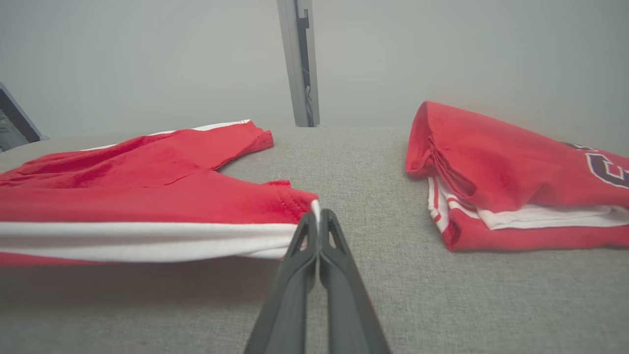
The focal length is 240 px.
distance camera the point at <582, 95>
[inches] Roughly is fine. Roughly 20 in
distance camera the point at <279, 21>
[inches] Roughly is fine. Roughly 21 in
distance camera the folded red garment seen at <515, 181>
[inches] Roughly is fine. Roughly 7 in
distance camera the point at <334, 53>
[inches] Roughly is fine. Roughly 22 in
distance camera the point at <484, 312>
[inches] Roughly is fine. Roughly 6 in
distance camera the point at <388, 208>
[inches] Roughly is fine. Roughly 8 in
